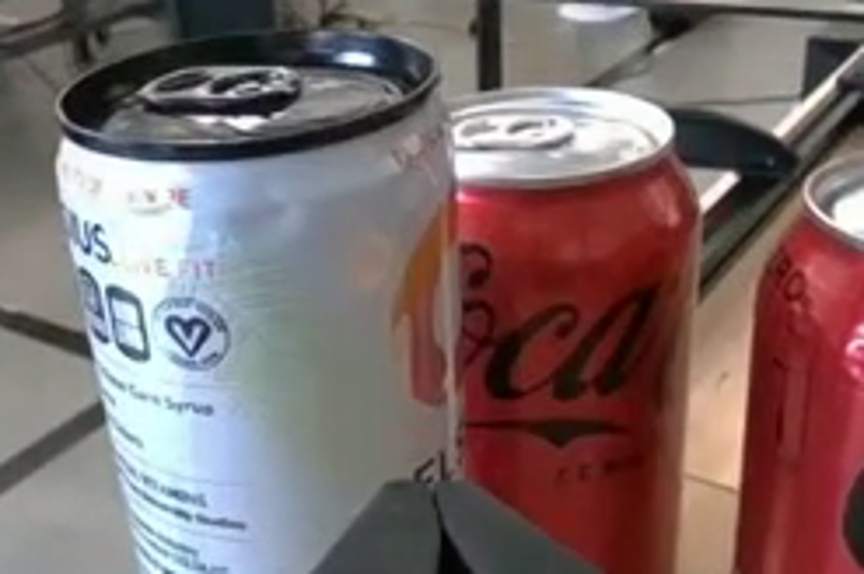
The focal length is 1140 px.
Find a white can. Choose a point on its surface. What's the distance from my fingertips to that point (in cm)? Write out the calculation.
Where the fingertips would meet: at (437, 537), depth ≈ 11.0 cm
White can: at (250, 365), depth ≈ 15.1 cm
Ahead = object depth - fingertip depth = 15.1 - 11.0 = 4.1 cm
Right of the fingertips ≈ -2.1 cm
Down from the fingertips ≈ -1.6 cm
Total distance = √(ahead² + right² + down²) = √(4.1² + (-2.1)² + (-1.6)²) = 4.9 cm
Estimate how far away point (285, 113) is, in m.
0.151
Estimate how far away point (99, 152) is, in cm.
14.7
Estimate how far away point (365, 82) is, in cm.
16.1
